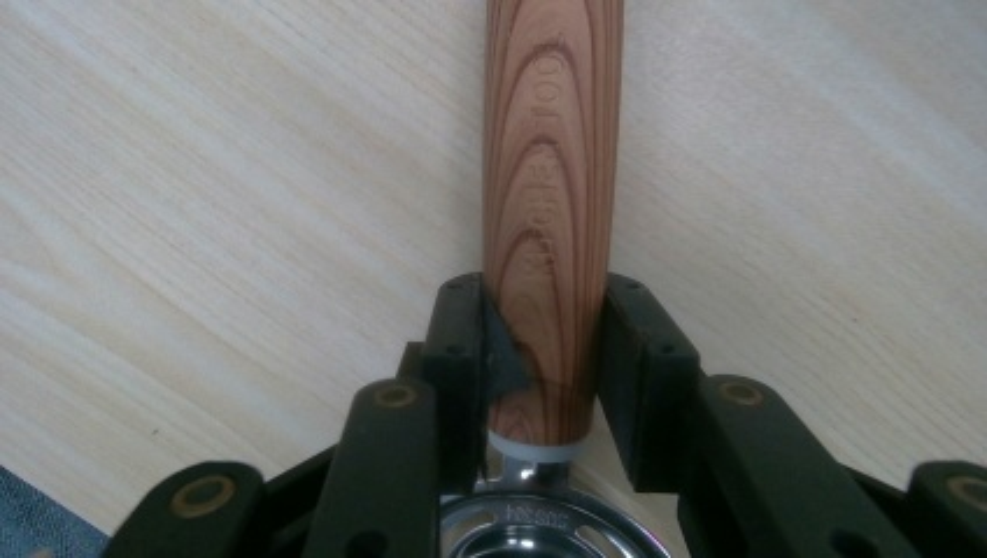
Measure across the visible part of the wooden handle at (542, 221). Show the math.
Real span ≈ 2.0 cm
Edges: (484, 220), (607, 224)
Span in the image = √((607 − 484)² + (224 − 220)²) = 123 px
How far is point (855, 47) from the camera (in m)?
0.097
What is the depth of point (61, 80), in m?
0.112
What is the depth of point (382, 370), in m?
0.124
